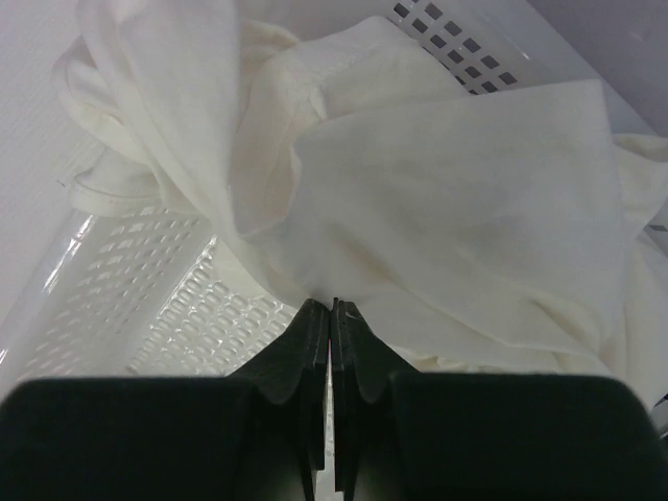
[request] The spot at (337, 363) or the spot at (535, 16), which one's closer?
[reply] spot at (337, 363)
[request] How much distance separates the camera from the spot at (500, 39) in inches? A rough figure will do.
[reply] 6
[request] depth of the spot at (642, 122)
[inches] A rough figure will do.
[reply] 7
[request] Checking: how far is the spot at (161, 41) from my camera right now in inches? A rough figure will do.
[reply] 5
